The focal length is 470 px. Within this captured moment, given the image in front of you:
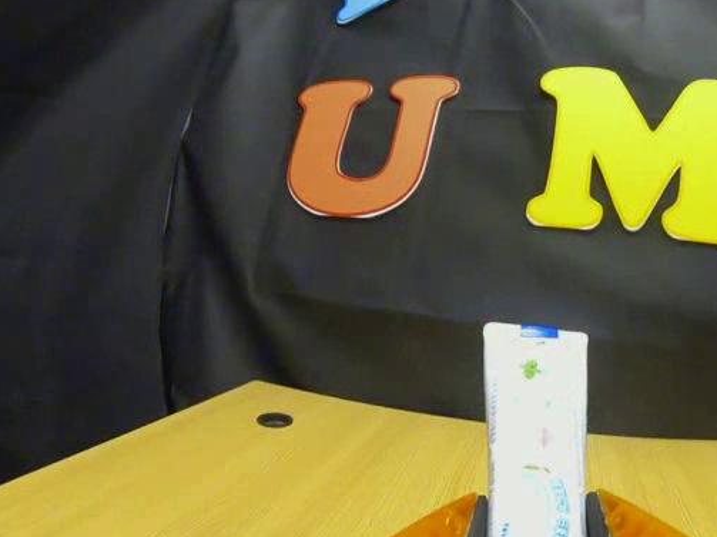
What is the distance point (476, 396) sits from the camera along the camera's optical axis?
2.004 feet

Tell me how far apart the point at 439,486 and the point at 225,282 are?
525mm

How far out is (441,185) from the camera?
648mm

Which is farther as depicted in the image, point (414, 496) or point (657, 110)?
point (657, 110)

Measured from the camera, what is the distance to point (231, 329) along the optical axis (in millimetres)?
780

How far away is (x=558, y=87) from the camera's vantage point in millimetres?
573

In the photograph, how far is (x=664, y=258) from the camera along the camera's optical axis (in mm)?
491

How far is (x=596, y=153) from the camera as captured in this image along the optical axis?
541mm

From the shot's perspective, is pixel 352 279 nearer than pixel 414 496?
No

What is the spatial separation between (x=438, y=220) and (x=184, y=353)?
51.9 cm

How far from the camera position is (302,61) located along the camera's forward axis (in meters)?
0.793

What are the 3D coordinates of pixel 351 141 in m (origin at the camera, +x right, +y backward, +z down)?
(-0.024, -0.725, -0.231)

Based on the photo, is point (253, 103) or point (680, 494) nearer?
point (680, 494)

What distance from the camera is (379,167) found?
69.8cm

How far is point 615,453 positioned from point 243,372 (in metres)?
0.615

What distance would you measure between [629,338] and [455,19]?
66.6 centimetres

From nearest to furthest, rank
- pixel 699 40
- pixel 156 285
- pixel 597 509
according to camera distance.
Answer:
pixel 597 509 < pixel 699 40 < pixel 156 285

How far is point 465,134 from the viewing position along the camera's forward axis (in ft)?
2.103

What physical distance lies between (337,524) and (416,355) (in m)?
0.339

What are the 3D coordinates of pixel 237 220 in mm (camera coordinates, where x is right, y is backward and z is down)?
(-213, -762, -93)

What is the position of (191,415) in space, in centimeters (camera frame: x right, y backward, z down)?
(-25.2, -58.7, 21.4)

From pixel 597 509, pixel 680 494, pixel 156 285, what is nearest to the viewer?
pixel 597 509

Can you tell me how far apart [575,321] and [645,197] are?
21.6 cm
